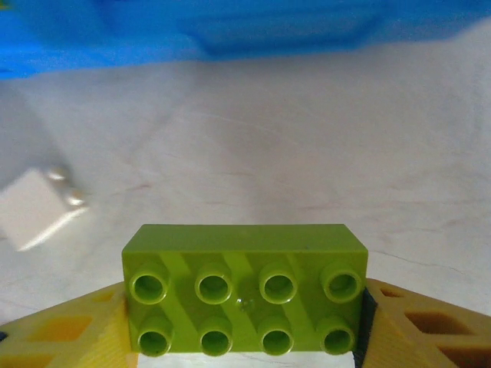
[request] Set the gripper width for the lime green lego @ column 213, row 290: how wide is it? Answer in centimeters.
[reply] 3.4 centimeters
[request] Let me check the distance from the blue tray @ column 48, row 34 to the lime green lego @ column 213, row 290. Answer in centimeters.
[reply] 10.7 centimeters
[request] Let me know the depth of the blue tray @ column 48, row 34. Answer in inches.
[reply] 4.2 inches
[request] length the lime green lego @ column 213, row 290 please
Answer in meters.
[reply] 0.059 meters
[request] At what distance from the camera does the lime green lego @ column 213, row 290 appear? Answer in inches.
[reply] 3.0 inches
